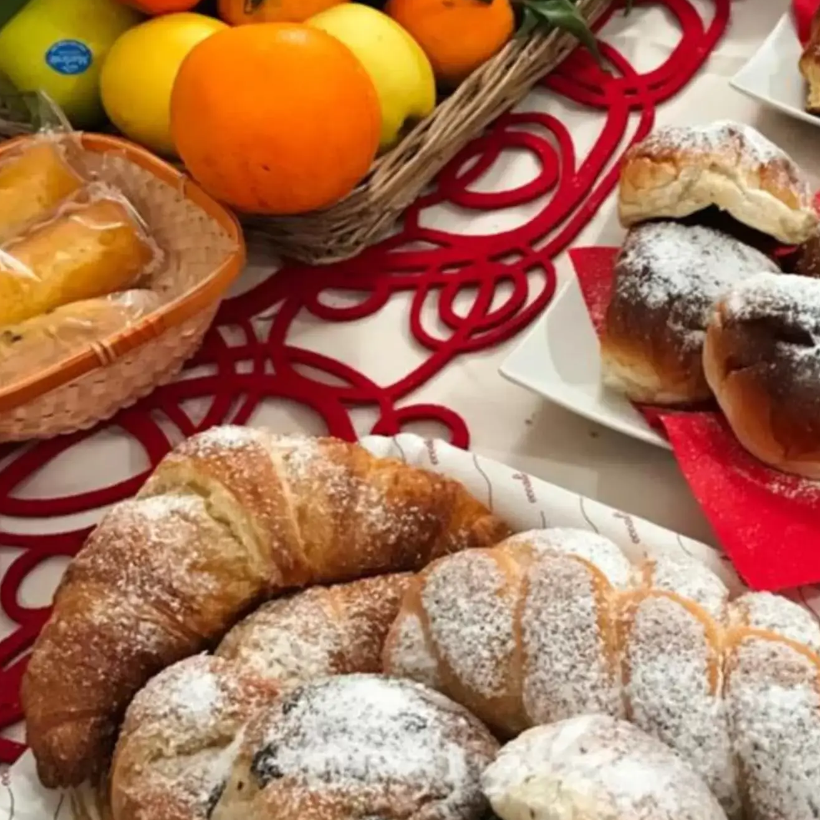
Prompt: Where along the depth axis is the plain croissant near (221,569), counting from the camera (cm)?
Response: Roughly 66.3 cm.

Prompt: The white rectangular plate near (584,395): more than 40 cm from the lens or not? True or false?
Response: True.

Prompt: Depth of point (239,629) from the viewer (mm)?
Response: Roughly 655 mm.

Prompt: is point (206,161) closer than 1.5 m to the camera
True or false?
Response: True.

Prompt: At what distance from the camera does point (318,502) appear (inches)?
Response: Roughly 26.6 in.

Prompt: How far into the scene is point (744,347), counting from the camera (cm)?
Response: Roughly 72.8 cm.

